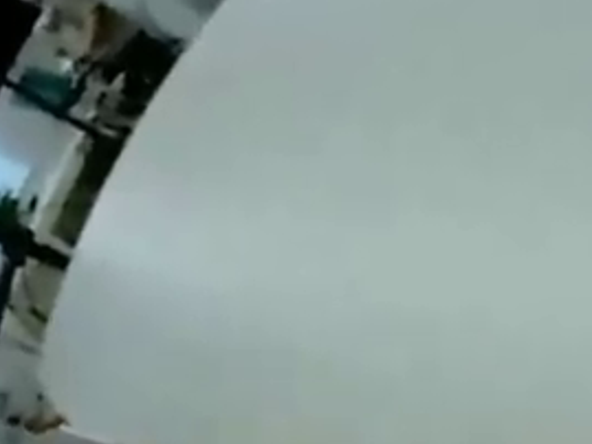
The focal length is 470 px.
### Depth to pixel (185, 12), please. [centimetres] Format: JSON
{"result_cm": 335.2}

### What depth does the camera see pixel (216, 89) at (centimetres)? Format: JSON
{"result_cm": 54.9}

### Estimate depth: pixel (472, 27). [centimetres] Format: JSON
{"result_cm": 24.9}

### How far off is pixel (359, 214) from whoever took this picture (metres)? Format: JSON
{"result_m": 0.229}

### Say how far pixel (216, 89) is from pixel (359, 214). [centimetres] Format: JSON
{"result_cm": 38.1}

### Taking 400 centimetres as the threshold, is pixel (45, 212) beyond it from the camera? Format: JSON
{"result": false}

